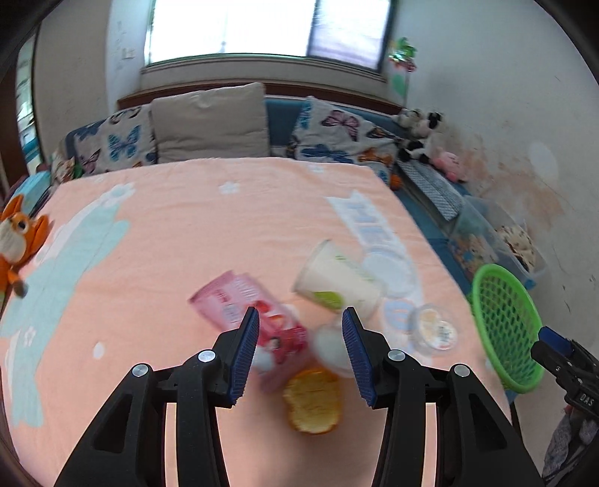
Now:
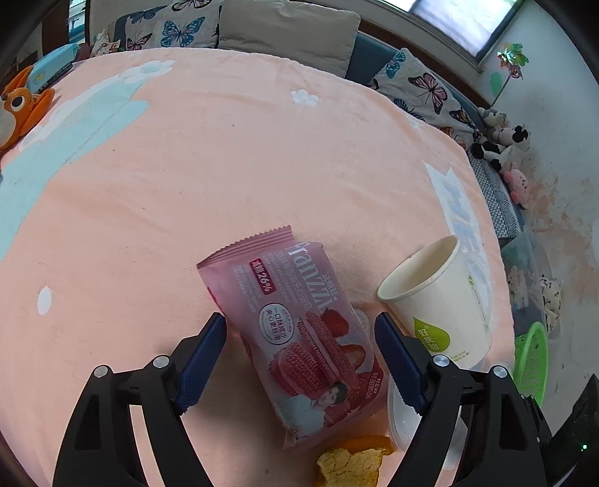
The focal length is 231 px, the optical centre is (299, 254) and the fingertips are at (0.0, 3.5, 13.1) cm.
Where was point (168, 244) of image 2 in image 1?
[169, 299]
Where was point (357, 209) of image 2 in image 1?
[274, 249]
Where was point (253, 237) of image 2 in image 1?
[213, 280]
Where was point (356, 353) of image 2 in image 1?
[280, 319]
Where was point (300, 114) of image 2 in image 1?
[228, 202]
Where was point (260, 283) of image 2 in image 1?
[222, 299]
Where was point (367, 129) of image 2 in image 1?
[276, 193]
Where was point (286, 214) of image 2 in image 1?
[230, 265]
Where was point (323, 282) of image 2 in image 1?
[252, 289]
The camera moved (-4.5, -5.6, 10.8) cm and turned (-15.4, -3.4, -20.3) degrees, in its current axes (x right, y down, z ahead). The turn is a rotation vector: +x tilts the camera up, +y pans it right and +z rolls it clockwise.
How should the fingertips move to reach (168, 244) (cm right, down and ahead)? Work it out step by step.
Match in image 1: (169, 299)
Lens distortion: large, but it has little effect on this depth
With the camera's turn undone = (169, 299) rotated by (15.4, 3.4, 20.3) degrees = (189, 193)
Shift in y = 193 - 244 = -51 px
Pixels from centre = 193 - 254 = -61 px
Depth = (focal length * move down - pixels from centre * move ahead) / shift = (231 * (-5.6) - (-61) * 10.8) / (-51) = (-1293.6 - (-658.8)) / (-51) = -634.8 / (-51) = 12.4 cm
Right of the camera ~ -8.0 cm
Down from the camera ~ -0.6 cm
From the fingertips = (right, down, depth) - fingertips = (-8.0, -0.6, 12.4) - (0.0, 3.5, 13.1) = (-8.0, -4.1, -0.7) cm
Would closing now pinch that exact spot? no
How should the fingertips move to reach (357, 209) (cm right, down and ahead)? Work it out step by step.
Match in image 1: (274, 249)
Lens distortion: small
With the camera's turn undone = (274, 249) rotated by (15.4, 3.4, 20.3) degrees = (301, 180)
Shift in x = 301 - 357 = -56 px
Pixels from centre = 301 - 299 = 2 px
Depth = (focal length * move right - pixels from centre * move ahead) / shift = (231 * (-4.5) - 2 * 10.8) / (-56) = (-1039.5 - 21.6) / (-56) = -1061.1 / (-56) = 18.9 cm
Right of the camera ~ 4.9 cm
Down from the camera ~ -3.8 cm
From the fingertips = (right, down, depth) - fingertips = (4.9, -3.8, 18.9) - (0.0, 3.5, 13.1) = (4.9, -7.3, 5.8) cm
Would closing now pinch that exact spot? no
